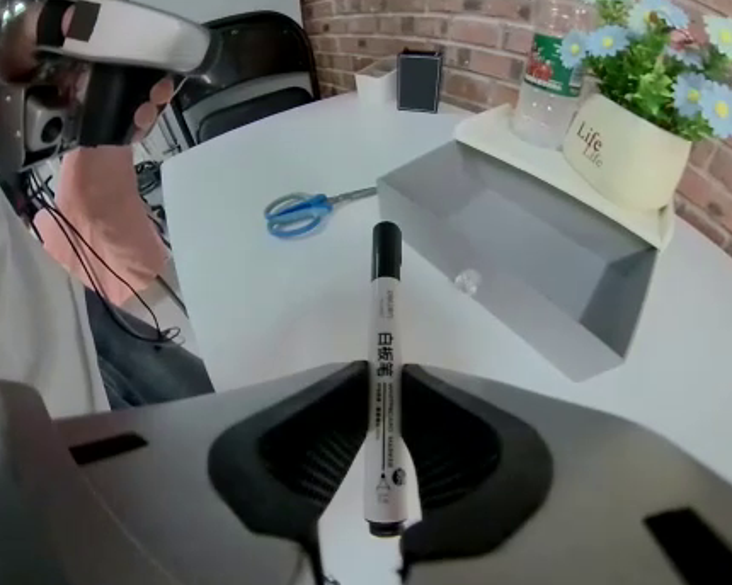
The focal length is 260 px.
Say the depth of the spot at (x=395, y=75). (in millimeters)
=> approx. 449 millimeters
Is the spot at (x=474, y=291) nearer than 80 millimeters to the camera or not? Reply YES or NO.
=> NO
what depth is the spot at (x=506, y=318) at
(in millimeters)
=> approx. 189 millimeters
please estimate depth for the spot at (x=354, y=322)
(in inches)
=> approx. 8.4 inches
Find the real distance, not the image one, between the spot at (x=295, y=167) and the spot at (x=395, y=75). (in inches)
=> approx. 14.2 inches
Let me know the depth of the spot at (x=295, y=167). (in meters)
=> approx. 0.350 meters
